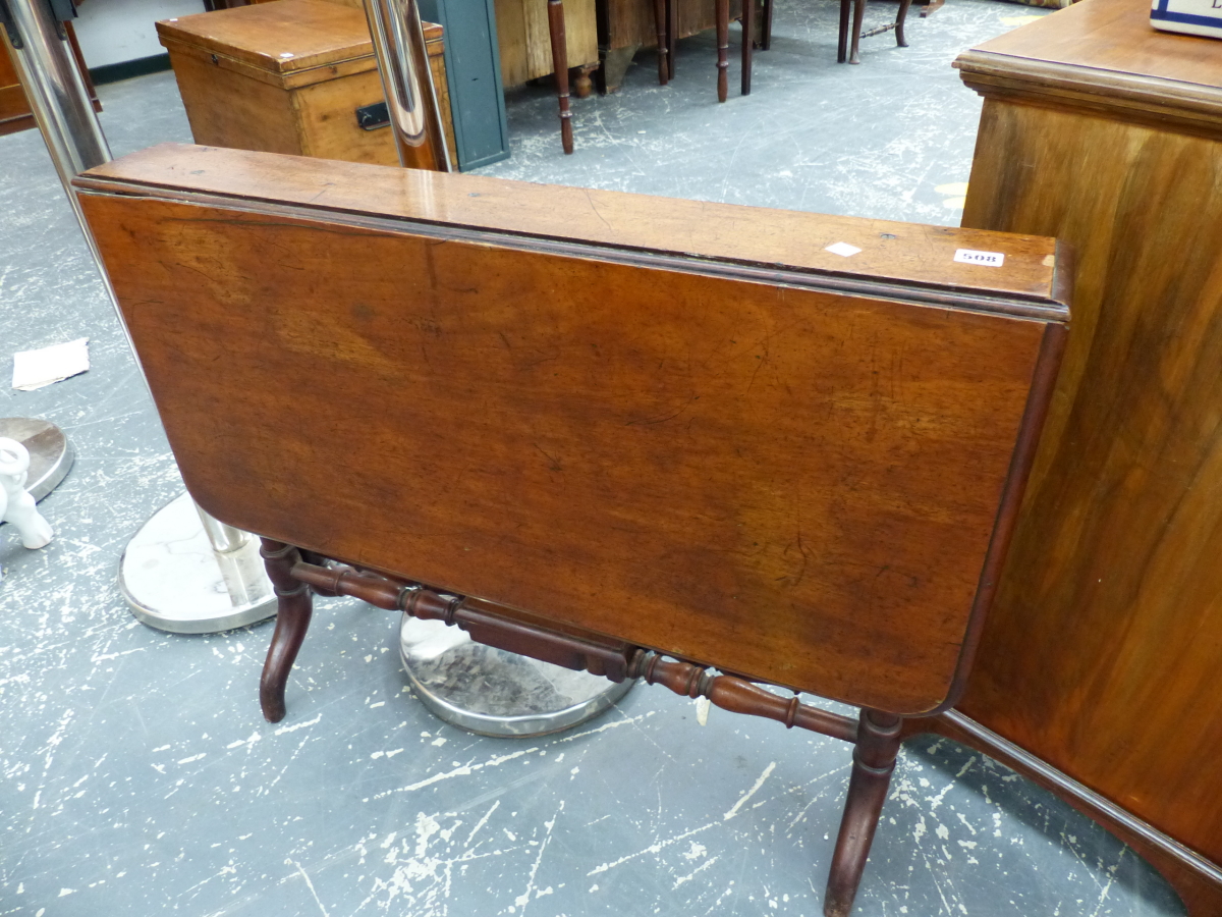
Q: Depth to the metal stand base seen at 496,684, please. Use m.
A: 1.81
